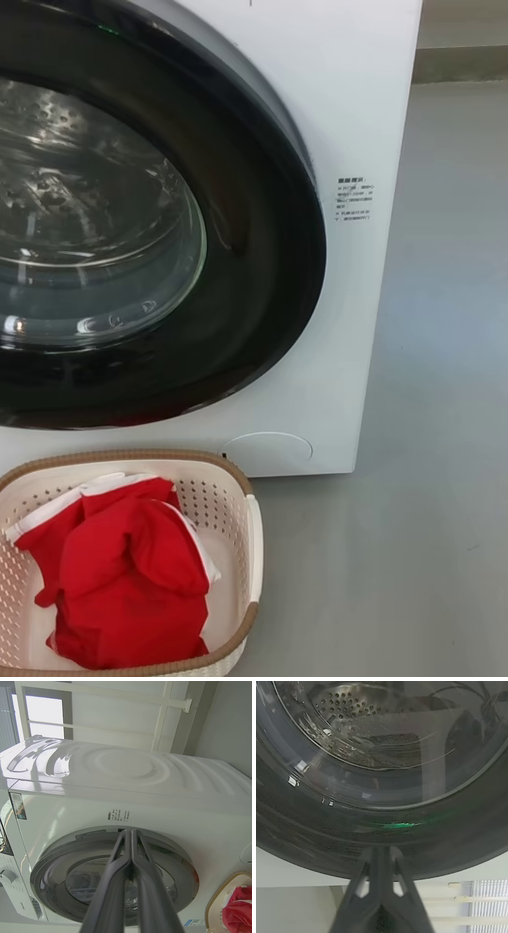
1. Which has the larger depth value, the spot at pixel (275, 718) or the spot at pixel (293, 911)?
spot at pixel (293, 911)
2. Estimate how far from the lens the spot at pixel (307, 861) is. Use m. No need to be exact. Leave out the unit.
0.40
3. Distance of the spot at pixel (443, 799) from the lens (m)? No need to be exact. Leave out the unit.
0.38
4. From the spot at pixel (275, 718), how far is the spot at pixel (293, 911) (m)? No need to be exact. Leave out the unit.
1.02
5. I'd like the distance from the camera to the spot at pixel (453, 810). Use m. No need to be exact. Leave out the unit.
0.38
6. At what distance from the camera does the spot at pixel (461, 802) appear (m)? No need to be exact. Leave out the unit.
0.37
